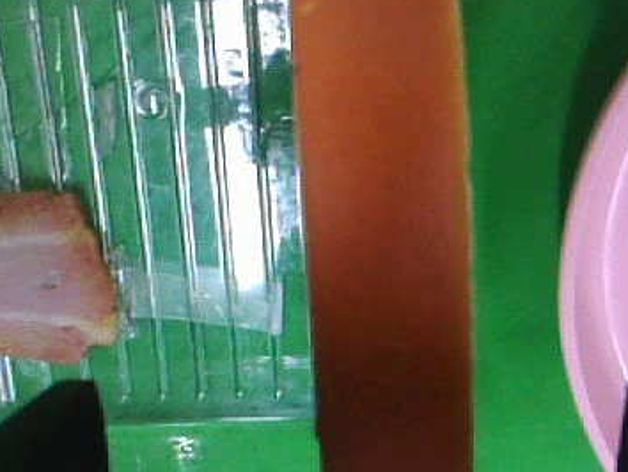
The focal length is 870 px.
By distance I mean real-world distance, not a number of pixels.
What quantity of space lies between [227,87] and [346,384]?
14.0cm

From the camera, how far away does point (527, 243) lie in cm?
23.3

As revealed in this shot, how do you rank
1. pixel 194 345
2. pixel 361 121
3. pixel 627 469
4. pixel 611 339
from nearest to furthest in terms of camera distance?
pixel 361 121, pixel 627 469, pixel 611 339, pixel 194 345

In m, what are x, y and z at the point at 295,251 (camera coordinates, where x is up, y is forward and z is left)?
(-0.004, 0.237, 0.005)

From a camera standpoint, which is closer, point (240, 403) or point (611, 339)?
point (611, 339)

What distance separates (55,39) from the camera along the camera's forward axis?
22.5 cm

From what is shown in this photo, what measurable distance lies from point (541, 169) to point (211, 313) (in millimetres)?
98

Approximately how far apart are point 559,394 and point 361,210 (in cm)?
17.3

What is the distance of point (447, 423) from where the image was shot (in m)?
0.10

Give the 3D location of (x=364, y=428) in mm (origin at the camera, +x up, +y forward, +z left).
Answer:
(-22, 101, -6)

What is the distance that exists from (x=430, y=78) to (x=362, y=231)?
18 millimetres

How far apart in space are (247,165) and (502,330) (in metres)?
0.08

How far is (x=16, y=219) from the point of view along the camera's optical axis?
232mm

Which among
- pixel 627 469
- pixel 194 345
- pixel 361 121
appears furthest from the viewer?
pixel 194 345

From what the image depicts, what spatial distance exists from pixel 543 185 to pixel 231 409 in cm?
10.8

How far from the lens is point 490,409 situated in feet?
0.82

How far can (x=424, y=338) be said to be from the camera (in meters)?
0.10

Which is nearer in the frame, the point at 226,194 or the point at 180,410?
the point at 226,194

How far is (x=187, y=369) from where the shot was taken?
0.822 feet

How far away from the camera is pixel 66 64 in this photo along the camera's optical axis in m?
0.23

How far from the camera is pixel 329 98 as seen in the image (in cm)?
9.1

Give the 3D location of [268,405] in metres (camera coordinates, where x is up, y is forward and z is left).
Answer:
(-0.048, 0.253, 0.013)

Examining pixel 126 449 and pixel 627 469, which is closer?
pixel 627 469
